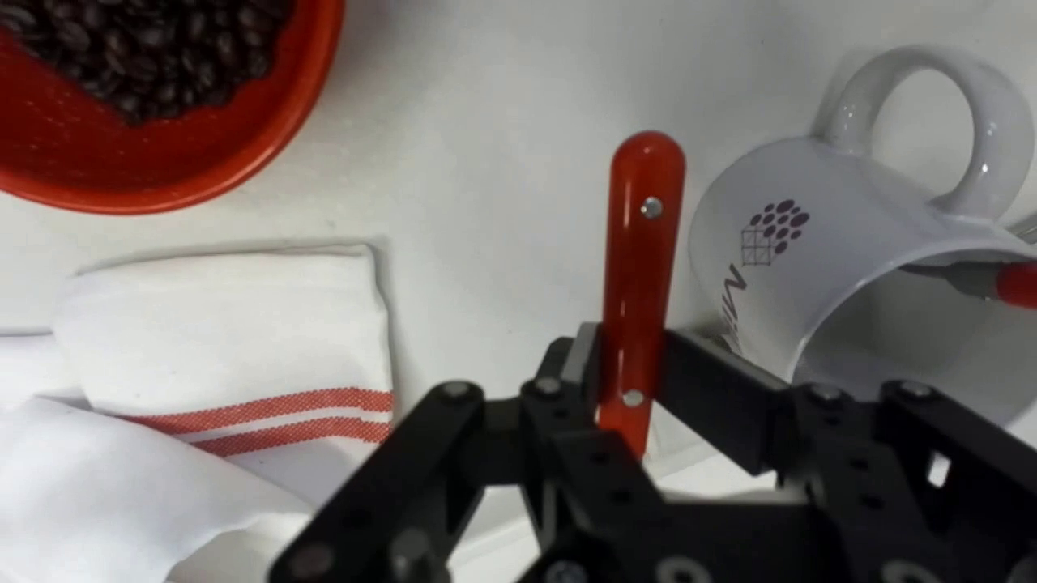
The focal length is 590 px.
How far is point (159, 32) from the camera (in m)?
0.200
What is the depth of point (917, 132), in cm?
23.4
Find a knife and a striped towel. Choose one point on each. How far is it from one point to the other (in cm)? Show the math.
Knife: at (646, 243), depth ≈ 14.7 cm
Striped towel: at (243, 303), depth ≈ 26.1 cm
Difference in the image plane ≈ 15.3 cm
Depth difference = 26.1 − 14.7 = 11.4 cm
Distance = √(difference in the image plane² + depth difference²) = √(15.3² + 11.4²) = 19.1 cm
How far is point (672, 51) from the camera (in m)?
0.220
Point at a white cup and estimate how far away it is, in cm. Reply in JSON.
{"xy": [842, 202], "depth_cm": 18.6}
